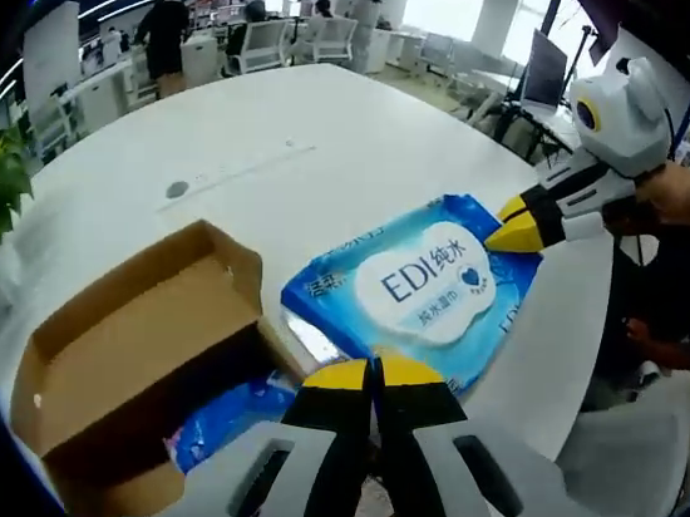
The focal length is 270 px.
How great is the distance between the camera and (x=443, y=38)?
117.50 inches

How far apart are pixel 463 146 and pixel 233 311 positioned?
0.561 metres

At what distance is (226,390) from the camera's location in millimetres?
161

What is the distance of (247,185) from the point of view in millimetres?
361

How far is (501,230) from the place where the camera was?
17.9cm

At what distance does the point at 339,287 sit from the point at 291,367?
53 mm

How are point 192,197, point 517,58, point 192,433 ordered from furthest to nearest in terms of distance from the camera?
point 517,58 > point 192,197 > point 192,433

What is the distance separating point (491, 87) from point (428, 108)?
156.2cm

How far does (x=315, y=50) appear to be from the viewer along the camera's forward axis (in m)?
2.195

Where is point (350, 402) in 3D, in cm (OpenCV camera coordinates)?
(0.1, 4.5, 7.4)

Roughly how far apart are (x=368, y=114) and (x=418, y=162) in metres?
0.213

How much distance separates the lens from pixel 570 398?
0.196 m

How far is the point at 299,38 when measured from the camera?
2321 millimetres

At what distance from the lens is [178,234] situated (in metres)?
0.239

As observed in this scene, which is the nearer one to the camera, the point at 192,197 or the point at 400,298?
the point at 400,298

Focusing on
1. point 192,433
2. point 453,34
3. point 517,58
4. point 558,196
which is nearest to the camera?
point 192,433

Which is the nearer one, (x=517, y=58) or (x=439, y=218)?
(x=439, y=218)

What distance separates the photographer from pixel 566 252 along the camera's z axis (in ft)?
1.119

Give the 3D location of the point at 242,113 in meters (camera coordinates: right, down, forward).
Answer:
(-0.246, -0.326, 0.515)

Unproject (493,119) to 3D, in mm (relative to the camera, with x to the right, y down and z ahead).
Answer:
(1271, -1202, 1808)

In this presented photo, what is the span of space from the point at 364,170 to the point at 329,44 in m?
2.829

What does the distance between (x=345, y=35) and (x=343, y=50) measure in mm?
197

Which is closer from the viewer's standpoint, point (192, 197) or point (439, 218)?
point (439, 218)
